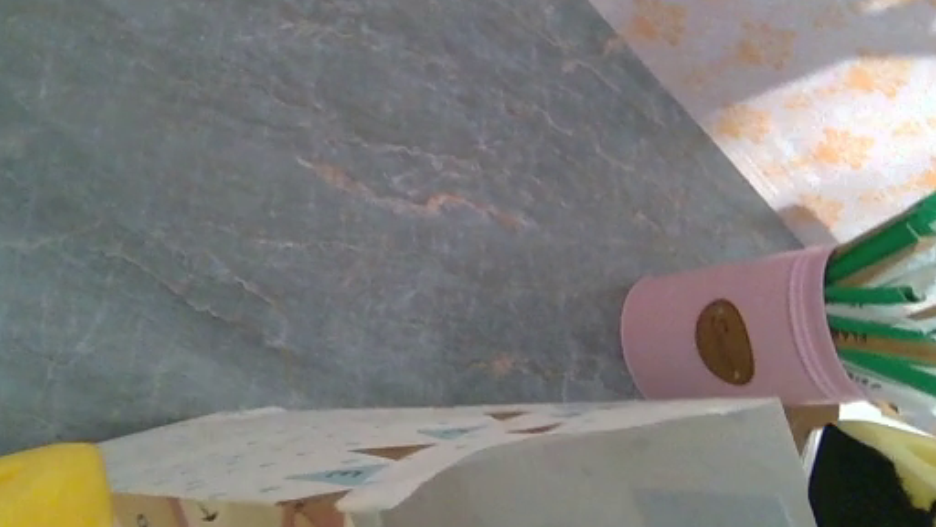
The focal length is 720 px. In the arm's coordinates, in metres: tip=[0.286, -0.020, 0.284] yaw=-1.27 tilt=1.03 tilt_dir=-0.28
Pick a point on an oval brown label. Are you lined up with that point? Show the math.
Oval brown label: pixel (723, 339)
Going straight down, the gripper lands at: (12, 456)
Gap right in the picture ≈ 0.394 m
Gap up in the picture ≈ 0.071 m
Picture right, in the arm's axes = (cos(yaw), sin(yaw)) = (cos(-1.27), sin(-1.27)) = (0.296, -0.955)
Picture up, in the arm's axes = (-sin(yaw), cos(yaw)) = (0.955, 0.296)
Move = gap right * picture right + gap up * picture up = 0.394 * (0.296, -0.955) + 0.071 * (0.955, 0.296) = (0.184, -0.355) m
Goal = tip + move = (0.286, -0.020) + (0.184, -0.355) = (0.470, -0.375) m
Length of the move = sqrt(0.184^2 + (-0.355)^2) = 0.400 m
Lined up (within 0.02 m)? 0.400 >= 0.02, so no
